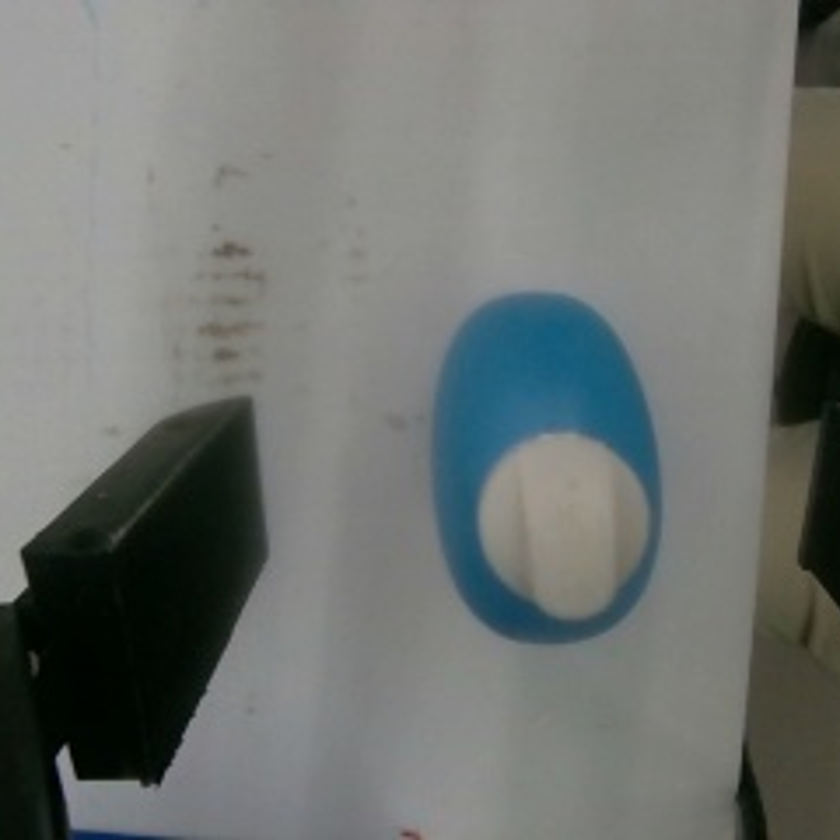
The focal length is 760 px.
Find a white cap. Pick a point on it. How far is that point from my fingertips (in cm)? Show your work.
Where the fingertips would meet: at (528, 464), depth ≈ 11.2 cm
White cap: at (565, 502), depth ≈ 13.8 cm
Ahead = object depth - fingertip depth = 13.8 - 11.2 = 2.6 cm
Right of the fingertips ≈ 0.9 cm
Down from the fingertips ≈ 0.8 cm
Straight-line distance = sqrt(ahead^2 + right^2 + down^2) = sqrt(2.6^2 + 0.9^2 + 0.8^2) = 2.9 cm
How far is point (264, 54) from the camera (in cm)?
32.3
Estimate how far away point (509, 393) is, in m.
0.164
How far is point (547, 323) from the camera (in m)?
0.176
